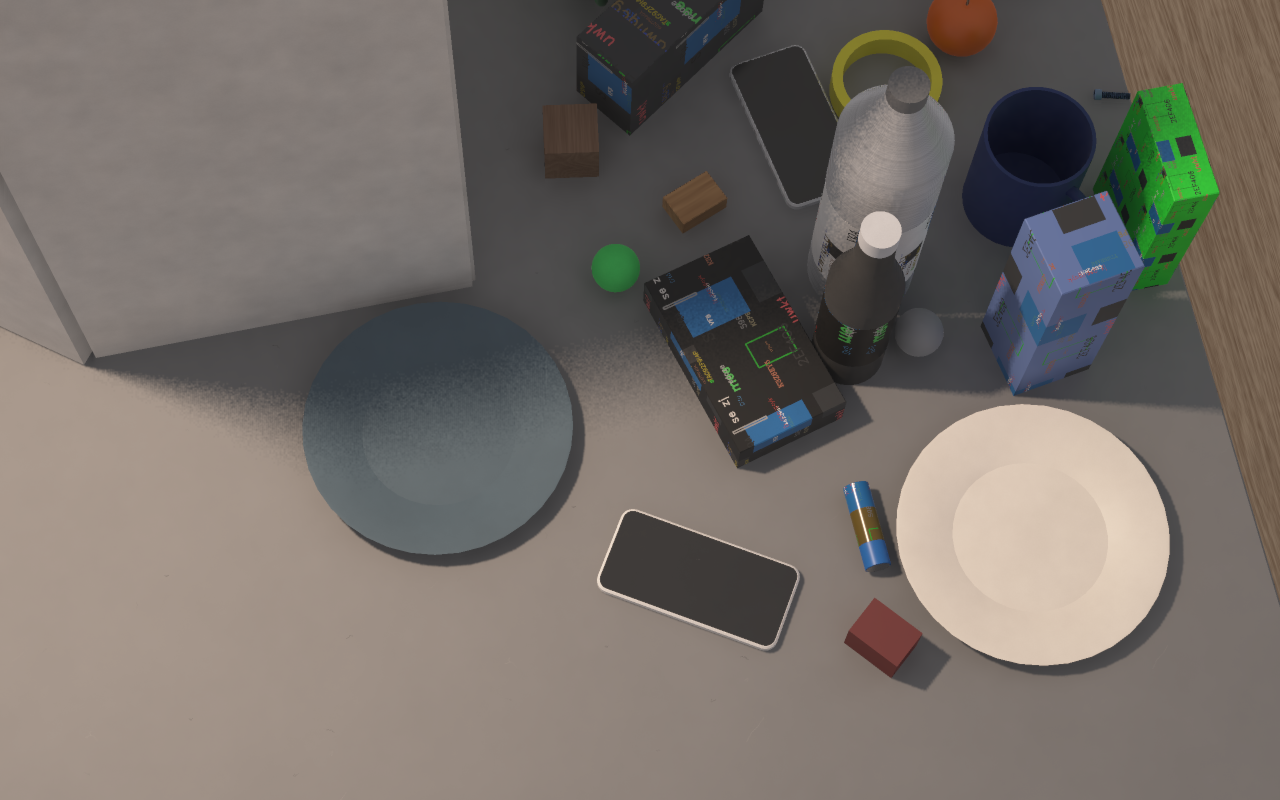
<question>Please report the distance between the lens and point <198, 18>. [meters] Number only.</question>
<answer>1.44</answer>
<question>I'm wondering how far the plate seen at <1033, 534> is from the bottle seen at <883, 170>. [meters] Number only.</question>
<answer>0.34</answer>
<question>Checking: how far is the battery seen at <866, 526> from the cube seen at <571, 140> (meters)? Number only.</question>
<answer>0.40</answer>
